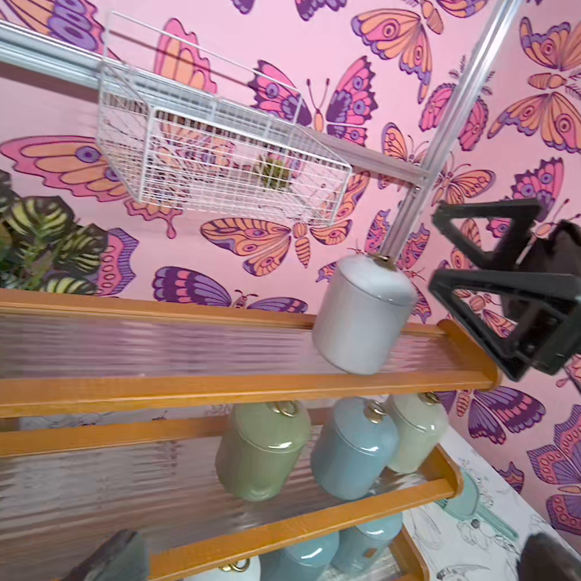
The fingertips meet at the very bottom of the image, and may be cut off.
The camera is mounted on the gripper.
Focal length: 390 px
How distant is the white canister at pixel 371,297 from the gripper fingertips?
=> Looks like 223 millimetres.
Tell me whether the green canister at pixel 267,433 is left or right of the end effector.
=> Pretty sure it's left.
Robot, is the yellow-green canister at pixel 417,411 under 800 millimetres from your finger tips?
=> yes
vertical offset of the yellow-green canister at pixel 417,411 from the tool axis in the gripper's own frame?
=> It's 185 millimetres down in the gripper's frame.
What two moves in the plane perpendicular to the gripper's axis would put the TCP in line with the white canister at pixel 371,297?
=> Shift 28 millimetres right and 23 millimetres down.
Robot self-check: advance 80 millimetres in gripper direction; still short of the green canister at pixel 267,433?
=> yes
